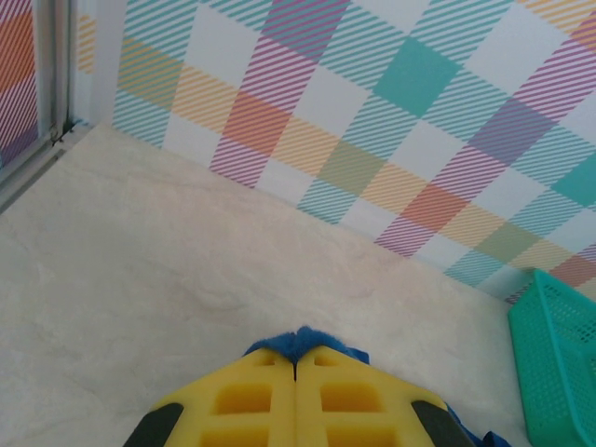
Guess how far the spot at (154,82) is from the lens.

Approximately 0.552 meters.

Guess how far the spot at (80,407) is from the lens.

Approximately 0.354 meters.

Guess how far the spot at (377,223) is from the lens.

Approximately 0.699 meters.

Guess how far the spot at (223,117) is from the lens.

Approximately 0.581 meters.

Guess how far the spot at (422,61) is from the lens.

Approximately 0.491 meters.

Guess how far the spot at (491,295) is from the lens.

Approximately 0.784 meters.

